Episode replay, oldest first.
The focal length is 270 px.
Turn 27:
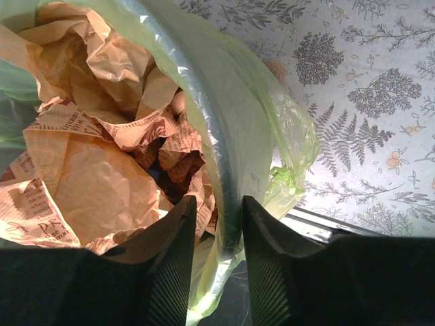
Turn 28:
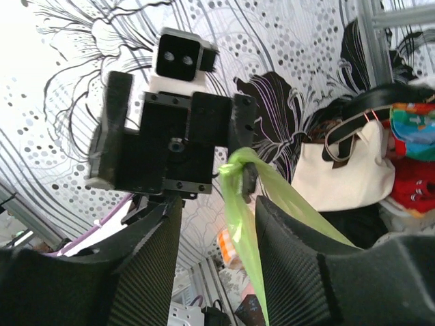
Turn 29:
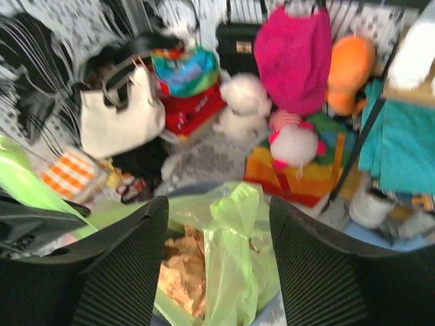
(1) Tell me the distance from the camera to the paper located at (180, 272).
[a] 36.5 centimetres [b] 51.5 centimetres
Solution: a
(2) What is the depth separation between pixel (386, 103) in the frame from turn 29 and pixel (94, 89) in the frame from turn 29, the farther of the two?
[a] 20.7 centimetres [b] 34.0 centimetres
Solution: b
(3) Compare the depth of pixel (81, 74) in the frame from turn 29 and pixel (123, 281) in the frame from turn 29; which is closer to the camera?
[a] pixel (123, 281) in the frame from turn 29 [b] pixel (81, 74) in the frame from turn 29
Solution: a
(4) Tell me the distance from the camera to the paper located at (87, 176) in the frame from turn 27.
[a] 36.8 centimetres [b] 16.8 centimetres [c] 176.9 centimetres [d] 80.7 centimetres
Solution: b
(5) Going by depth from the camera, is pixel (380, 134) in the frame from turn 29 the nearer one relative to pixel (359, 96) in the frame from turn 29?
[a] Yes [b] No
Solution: a
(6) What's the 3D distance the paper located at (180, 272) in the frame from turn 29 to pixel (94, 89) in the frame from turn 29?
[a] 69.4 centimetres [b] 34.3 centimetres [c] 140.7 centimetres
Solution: a
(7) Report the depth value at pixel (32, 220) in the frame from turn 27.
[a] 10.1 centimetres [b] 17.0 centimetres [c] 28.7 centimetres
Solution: b
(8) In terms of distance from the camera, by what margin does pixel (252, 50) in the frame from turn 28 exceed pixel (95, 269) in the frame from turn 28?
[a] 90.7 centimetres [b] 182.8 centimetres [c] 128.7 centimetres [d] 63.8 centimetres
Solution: d
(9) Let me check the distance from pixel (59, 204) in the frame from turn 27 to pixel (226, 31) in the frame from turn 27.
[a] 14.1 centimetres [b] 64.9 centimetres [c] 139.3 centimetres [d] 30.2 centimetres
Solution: d
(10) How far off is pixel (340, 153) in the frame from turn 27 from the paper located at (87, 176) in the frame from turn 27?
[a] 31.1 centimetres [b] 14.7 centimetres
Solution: a
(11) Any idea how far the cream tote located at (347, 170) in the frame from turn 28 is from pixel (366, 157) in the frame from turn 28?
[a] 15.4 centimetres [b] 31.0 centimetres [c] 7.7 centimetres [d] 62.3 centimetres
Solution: c
